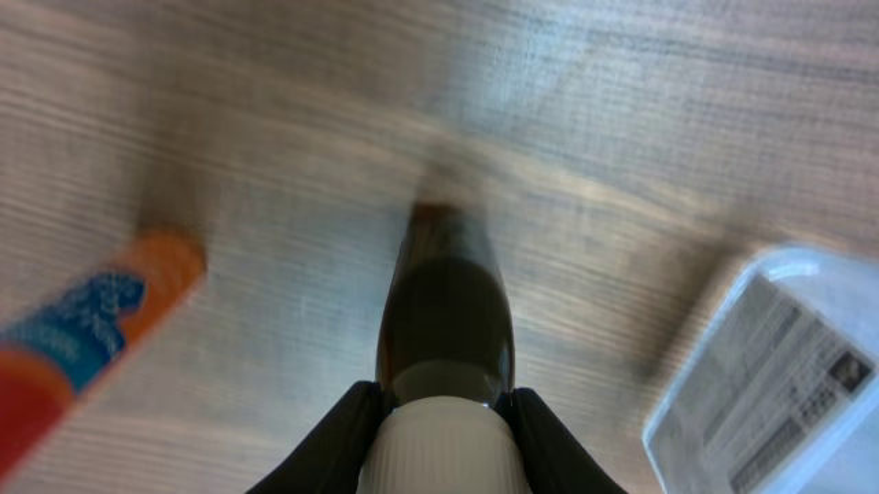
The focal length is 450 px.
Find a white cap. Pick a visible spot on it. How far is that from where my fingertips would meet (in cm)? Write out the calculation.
Where the fingertips would meet: pixel (437, 406), depth ~ 9.5 cm
White cap: pixel (444, 452), depth ~ 6.7 cm
Forward = object depth - fingertip depth = 6.7 - 9.5 = -2.8 cm
Right of the fingertips ~ 0.1 cm
Down from the fingertips ~ -0.3 cm
Total distance = sqrt(forward**2 + right**2 + down**2) = sqrt((-2.8)**2 + 0.1**2 + (-0.3)**2) = 2.8 cm
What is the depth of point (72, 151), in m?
0.154
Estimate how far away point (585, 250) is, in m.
0.169
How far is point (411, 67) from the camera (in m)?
0.142
